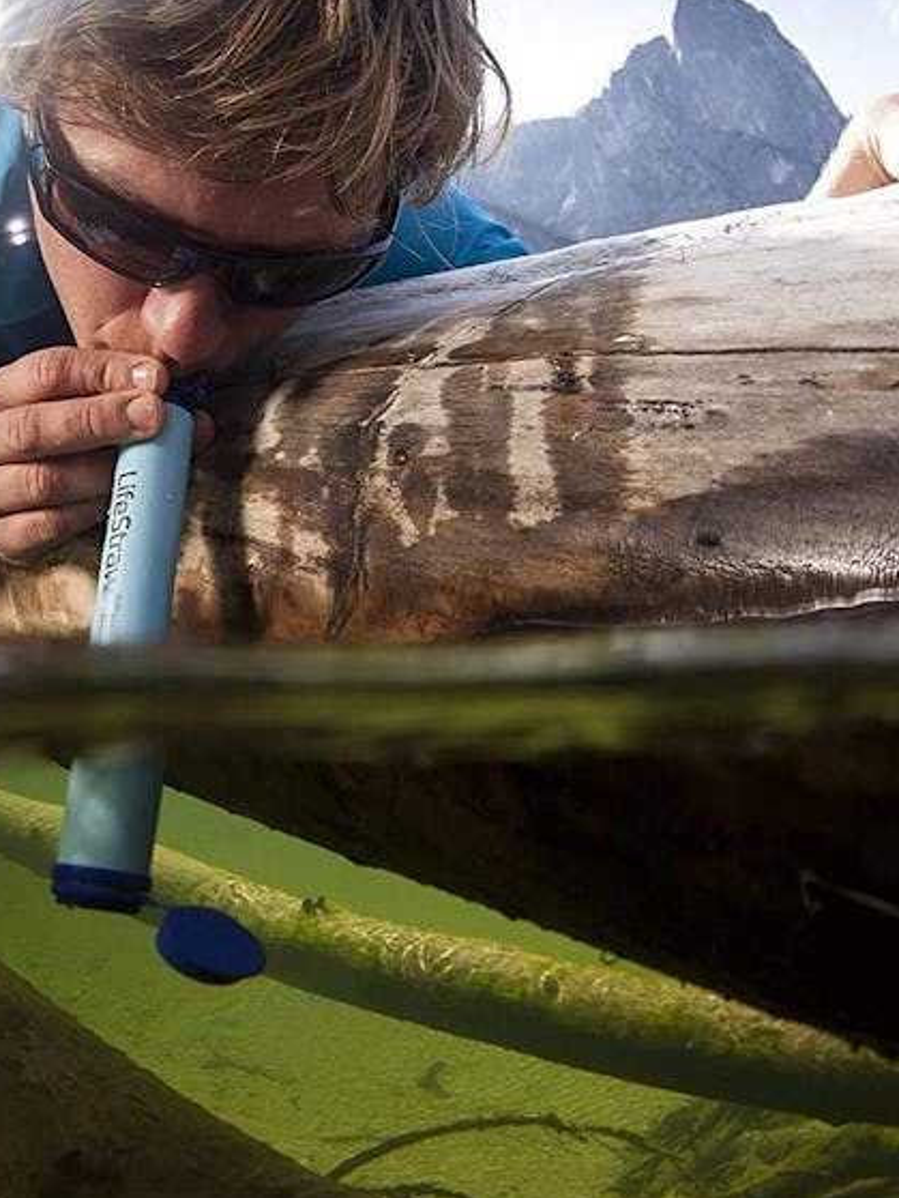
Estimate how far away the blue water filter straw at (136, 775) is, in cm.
46.2
